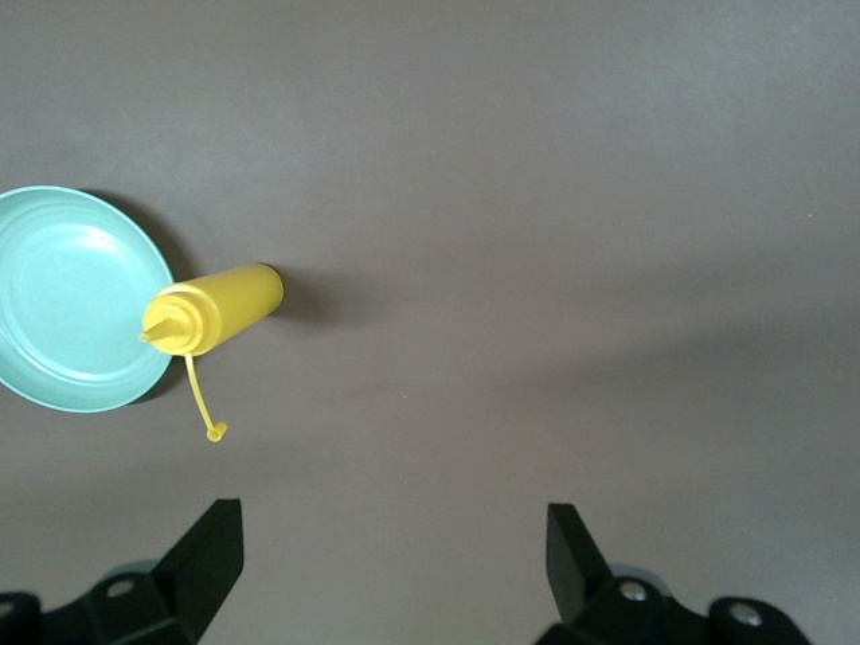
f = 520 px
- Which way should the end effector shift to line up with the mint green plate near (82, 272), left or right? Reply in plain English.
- In this image, the mint green plate near (82, 272) sits on the gripper's left.
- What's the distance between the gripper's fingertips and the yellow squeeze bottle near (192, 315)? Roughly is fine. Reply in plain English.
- Distance from the fingertips to the yellow squeeze bottle near (192, 315): 0.21 metres.
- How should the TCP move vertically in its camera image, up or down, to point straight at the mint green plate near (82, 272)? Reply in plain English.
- In the camera picture, the vertical way to aim at the mint green plate near (82, 272) is up.
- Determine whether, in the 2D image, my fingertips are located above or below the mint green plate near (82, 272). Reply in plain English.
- The fingertips appear below the mint green plate near (82, 272) in the 2D image.
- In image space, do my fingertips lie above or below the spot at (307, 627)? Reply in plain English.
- The fingertips appear above the spot at (307, 627) in the picture.
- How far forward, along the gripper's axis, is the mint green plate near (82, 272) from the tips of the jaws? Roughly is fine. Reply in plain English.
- To be level with the mint green plate near (82, 272), the gripper must still advance 0.31 metres.
